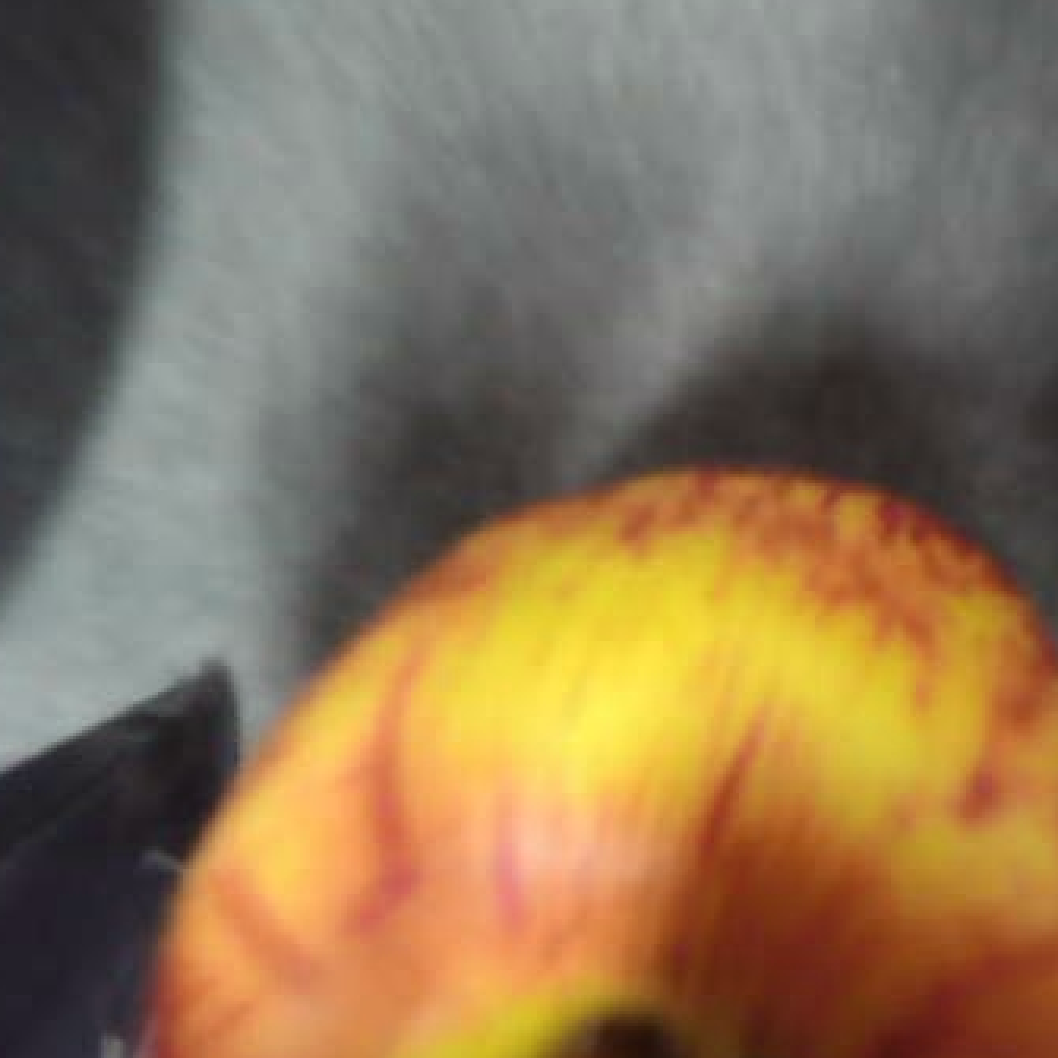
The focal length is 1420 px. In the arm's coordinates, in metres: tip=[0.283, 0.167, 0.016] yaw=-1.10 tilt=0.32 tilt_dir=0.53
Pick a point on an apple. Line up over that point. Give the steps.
Apple: pixel (686, 854)
Going straight down, the gripper lands at: (737, 709)
Gap right in the image ≈ -0.001 m
Gap up in the image ≈ 0.006 m, after correcting for the viewing angle (in raw pixels, the point is below the landing spot)
Image right, in the arm's axes = (cos(yaw), sin(yaw)) = (cos(-1.10), sin(-1.10)) = (0.454, -0.891)
Image up, in the arm's axes = (-sin(yaw), cos(yaw)) = (0.891, 0.454)
Move = gap right × image right + gap up × image up = -0.001 × (0.454, -0.891) + 0.006 × (0.891, 0.454) = (0.005, 0.004) m
Goal = tip + move = (0.283, 0.167) + (0.005, 0.004) = (0.288, 0.171) m
Distance to move = √(0.005² + 0.004²) = 0.006 m
Lined up before the move (within 0.02 m)? 0.006 < 0.02, so yes
